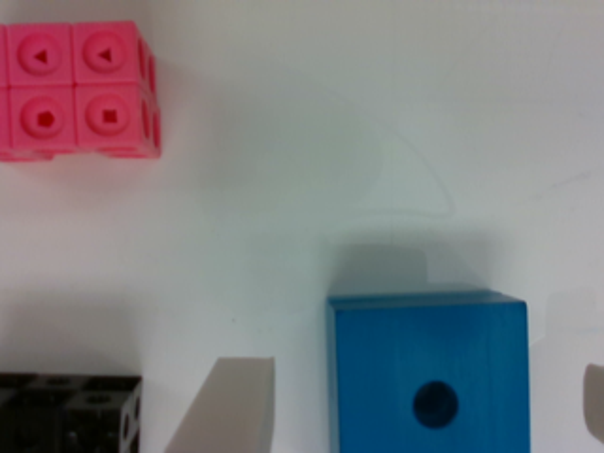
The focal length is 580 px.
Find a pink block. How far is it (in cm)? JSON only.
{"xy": [40, 51], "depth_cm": 18.3}
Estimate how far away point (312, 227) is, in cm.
22.9
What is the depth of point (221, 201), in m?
0.225
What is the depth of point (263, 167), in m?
0.226
